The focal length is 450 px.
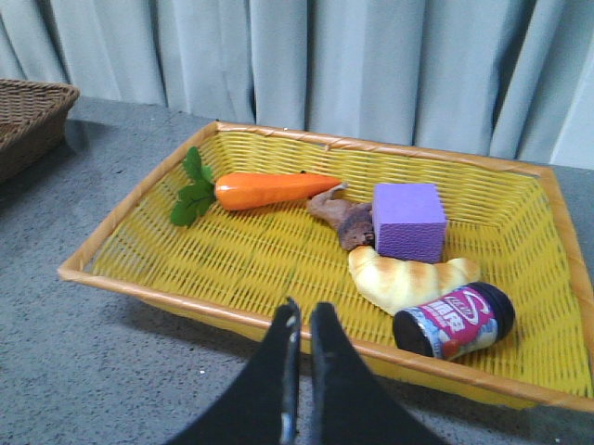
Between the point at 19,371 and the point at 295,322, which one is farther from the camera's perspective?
the point at 19,371

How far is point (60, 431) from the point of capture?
31.6 centimetres

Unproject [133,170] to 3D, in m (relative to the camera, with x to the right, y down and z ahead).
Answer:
(-0.218, -0.055, 0.593)

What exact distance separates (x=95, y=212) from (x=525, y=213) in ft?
1.513

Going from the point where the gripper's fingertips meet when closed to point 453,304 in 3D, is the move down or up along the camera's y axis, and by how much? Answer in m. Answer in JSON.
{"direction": "down", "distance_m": 0.036}

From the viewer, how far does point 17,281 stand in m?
0.429

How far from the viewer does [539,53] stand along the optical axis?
54.4 cm

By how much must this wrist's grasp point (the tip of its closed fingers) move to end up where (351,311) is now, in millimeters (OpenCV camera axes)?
(44, 54, 279)

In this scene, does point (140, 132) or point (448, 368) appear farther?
point (140, 132)

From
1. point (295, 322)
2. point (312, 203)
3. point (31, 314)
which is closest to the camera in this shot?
point (295, 322)

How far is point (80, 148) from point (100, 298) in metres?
0.304

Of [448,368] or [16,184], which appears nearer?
[448,368]

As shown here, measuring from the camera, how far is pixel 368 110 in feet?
2.125

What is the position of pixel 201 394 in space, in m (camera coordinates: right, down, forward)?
(-0.074, 0.136, 0.341)

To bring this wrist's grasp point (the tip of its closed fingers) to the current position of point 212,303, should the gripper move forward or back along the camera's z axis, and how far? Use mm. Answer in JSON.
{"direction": "forward", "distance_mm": 200}

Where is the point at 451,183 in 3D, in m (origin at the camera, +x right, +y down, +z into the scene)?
(0.164, -0.032, 0.495)

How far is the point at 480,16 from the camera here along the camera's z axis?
0.554 m

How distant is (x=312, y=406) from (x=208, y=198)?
418 millimetres

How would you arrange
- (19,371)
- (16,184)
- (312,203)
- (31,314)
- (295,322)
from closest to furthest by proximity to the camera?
(295,322)
(19,371)
(31,314)
(312,203)
(16,184)

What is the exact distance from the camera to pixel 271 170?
0.549m

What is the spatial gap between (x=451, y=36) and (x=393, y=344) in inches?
16.29

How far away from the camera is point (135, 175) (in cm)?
58.3

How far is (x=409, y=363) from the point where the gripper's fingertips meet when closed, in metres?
0.184

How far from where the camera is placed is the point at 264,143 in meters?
0.547

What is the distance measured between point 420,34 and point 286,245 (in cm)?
33.4

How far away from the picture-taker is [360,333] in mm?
375

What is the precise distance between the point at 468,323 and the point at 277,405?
292 mm
